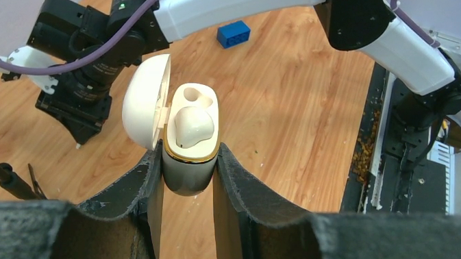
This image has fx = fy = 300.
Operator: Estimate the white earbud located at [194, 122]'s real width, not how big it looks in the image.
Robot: My estimate is 1.4 centimetres.
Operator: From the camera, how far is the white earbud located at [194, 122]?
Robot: I'd say 11.0 centimetres.
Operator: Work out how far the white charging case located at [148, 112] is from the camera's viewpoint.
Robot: Maybe 10.4 centimetres.
